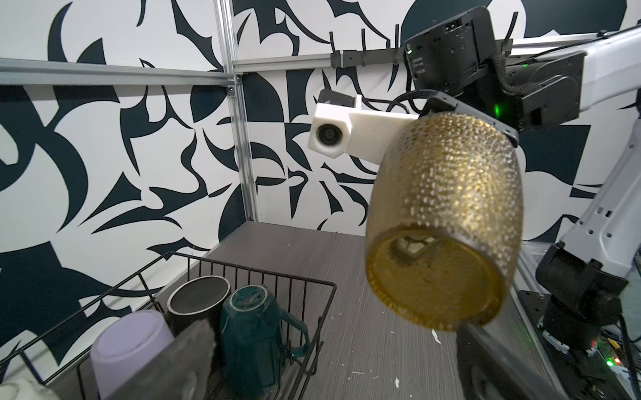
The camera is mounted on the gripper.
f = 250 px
How far away from the viewer does pixel [317, 276] sit?
(A) 60.3 centimetres
(B) 32.4 centimetres
(C) 112.4 centimetres
(D) 209.6 centimetres
A

how about pixel [522, 15], is it farther than 110 centimetres from the camera
(A) No
(B) Yes
A

Would you say pixel [598, 143] is behind pixel [223, 305], depth-wise, from the camera's view?
(A) No
(B) Yes
B

Need depth of pixel [611, 397] from the camera.
(A) 53.8 centimetres
(B) 12.5 centimetres
(C) 20.3 centimetres
(D) 33.0 centimetres
D

How far into the scene is pixel [442, 371], counting from the camera?
(A) 38.6 centimetres
(B) 17.7 centimetres
A

